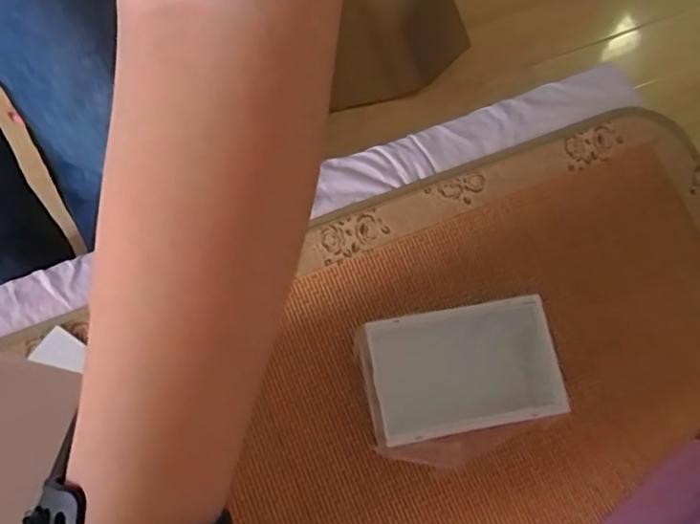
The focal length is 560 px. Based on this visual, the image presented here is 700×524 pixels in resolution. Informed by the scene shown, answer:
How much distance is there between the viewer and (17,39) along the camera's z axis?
483 millimetres

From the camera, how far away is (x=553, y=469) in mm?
586

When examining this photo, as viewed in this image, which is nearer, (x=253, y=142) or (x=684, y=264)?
(x=253, y=142)

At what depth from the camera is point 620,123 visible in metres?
0.669

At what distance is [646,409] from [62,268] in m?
0.648

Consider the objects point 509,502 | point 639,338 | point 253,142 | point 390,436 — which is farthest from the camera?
point 639,338

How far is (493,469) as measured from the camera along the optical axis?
579mm

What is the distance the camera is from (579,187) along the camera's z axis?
67.9cm

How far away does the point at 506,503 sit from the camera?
0.574m

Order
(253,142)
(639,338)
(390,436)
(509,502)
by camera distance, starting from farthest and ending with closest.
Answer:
(639,338), (509,502), (390,436), (253,142)

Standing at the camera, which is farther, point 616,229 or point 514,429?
point 616,229

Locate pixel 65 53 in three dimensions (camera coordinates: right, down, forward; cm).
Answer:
(-25.7, -18.9, 50.3)

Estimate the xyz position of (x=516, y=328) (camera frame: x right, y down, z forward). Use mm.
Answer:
(169, 67, 563)

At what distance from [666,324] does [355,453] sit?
0.394 metres

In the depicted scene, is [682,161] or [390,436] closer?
[390,436]

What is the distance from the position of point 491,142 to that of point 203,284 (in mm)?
571

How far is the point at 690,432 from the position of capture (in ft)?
2.001

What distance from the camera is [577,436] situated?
60.2 centimetres

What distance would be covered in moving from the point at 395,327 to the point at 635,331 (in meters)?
0.305

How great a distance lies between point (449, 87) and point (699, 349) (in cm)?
95.8

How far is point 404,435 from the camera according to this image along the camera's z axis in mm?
513

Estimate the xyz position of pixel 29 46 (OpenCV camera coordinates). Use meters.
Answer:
(-0.282, -0.189, 0.490)

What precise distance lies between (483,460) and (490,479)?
0.066 ft
